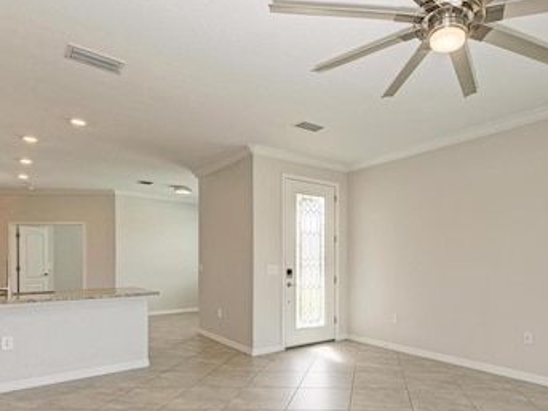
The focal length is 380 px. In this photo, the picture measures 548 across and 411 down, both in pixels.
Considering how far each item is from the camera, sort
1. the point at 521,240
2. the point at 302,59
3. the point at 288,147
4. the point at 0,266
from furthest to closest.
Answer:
the point at 0,266, the point at 288,147, the point at 521,240, the point at 302,59

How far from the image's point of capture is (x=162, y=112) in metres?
4.21

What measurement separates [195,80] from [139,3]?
3.03 ft

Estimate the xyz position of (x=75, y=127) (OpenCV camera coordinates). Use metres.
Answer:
(-2.02, -0.78, 4.88)

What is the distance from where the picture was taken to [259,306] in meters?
4.94

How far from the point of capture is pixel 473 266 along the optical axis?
3862 millimetres

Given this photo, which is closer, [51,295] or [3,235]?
[51,295]

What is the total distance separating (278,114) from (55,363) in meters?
3.38

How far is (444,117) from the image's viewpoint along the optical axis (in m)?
3.77

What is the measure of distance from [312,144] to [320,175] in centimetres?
79

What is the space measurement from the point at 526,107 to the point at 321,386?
10.9 feet

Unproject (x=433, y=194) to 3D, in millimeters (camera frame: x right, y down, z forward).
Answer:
(1980, -138, 4450)

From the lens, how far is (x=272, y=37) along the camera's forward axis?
2.68m

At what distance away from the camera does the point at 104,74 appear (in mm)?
3473

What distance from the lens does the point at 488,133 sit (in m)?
3.88

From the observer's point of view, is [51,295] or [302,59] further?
[51,295]

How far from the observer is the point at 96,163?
6.59 meters

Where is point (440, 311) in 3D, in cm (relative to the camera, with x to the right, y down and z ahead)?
(201, 127, 418)

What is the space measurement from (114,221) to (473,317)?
730 cm

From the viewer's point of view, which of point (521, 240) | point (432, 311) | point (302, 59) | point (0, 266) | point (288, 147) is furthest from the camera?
point (0, 266)

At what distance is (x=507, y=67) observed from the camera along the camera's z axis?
273 centimetres

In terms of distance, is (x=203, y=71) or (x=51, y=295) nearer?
(x=203, y=71)

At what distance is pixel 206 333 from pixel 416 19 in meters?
5.62
